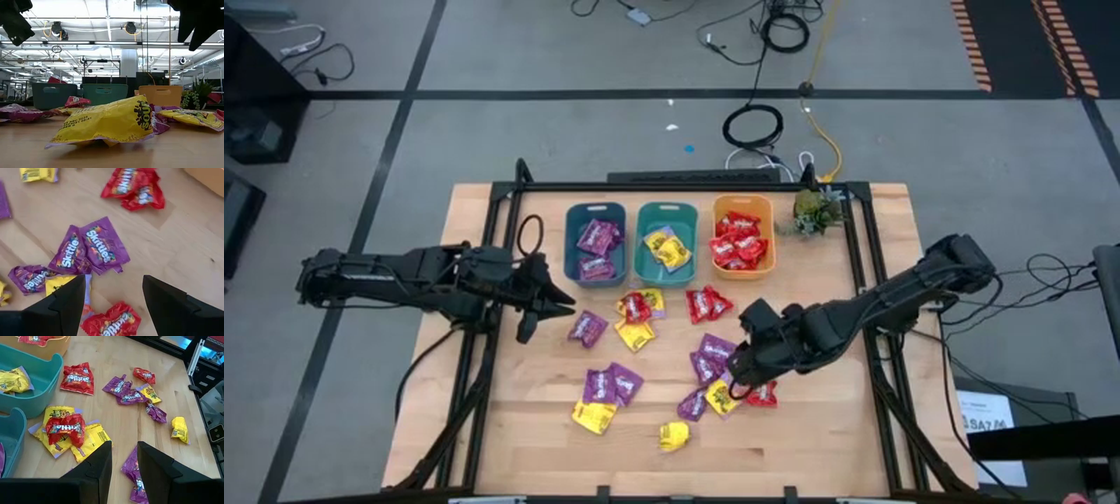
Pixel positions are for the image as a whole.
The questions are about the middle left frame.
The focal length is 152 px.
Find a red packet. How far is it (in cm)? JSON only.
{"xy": [111, 322], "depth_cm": 22.7}
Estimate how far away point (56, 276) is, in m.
0.24
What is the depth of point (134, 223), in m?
0.25
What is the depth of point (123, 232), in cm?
24.8
